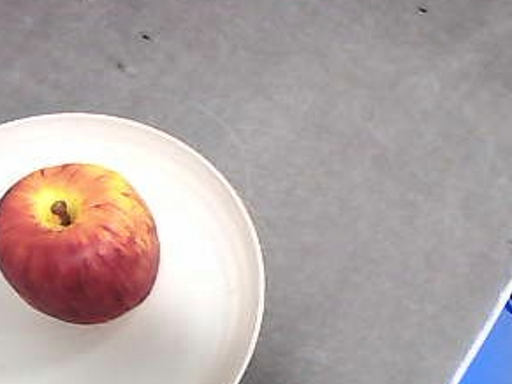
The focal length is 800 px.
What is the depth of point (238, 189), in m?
0.436
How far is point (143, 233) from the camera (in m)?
0.352
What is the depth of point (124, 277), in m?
0.346
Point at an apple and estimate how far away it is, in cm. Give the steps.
Position in the image: (76, 247)
Edge pixels: (75, 164), (75, 323)
Size in pixels = 323 − 164 = 159 px
Physical size ≈ 7.0 cm
Distance = focal length × physical size / size in pixels = 800 × 7.0 / 159 = 35.2 cm
